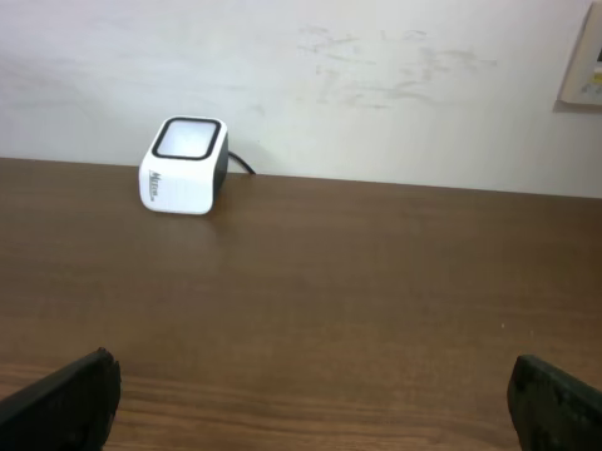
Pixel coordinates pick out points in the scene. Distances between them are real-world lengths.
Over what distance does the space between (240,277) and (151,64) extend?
35.2cm

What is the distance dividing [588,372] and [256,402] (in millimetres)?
261

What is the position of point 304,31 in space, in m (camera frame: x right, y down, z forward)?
(0.005, -0.256, 0.534)

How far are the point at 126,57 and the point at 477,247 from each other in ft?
1.73

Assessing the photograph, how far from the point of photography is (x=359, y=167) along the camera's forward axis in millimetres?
624

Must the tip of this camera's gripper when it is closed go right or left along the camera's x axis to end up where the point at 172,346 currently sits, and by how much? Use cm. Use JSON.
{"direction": "left", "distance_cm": 10.3}

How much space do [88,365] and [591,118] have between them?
0.69m

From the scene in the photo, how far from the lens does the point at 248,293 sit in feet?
1.25

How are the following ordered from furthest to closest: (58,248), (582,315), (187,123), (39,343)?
(187,123), (58,248), (582,315), (39,343)

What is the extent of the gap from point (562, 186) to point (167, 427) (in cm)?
63.9

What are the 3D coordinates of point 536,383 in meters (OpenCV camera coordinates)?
(0.049, 0.033, 0.083)

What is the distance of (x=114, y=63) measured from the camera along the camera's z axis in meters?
0.57

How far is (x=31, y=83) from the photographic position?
0.59 meters

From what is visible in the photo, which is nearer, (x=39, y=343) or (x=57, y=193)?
(x=39, y=343)

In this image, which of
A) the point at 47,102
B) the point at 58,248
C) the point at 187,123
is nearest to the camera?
the point at 58,248

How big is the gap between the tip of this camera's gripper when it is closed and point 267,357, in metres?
0.23

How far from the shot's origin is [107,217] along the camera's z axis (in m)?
0.49

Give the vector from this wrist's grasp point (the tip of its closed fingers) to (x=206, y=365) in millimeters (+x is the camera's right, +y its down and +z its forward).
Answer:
(-73, 70, 211)

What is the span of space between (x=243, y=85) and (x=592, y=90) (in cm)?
48.5

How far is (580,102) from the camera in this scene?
555 mm

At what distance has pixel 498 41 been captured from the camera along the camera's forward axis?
52.5 centimetres

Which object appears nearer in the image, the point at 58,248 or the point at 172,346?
the point at 172,346

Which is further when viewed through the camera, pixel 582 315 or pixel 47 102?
pixel 47 102

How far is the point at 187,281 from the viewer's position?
0.39 m

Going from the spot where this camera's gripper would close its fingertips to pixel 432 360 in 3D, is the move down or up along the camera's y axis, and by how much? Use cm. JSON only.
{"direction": "down", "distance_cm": 7.2}

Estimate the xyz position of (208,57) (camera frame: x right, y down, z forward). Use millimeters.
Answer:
(-125, -230, 557)

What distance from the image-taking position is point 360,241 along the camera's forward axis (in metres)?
0.47
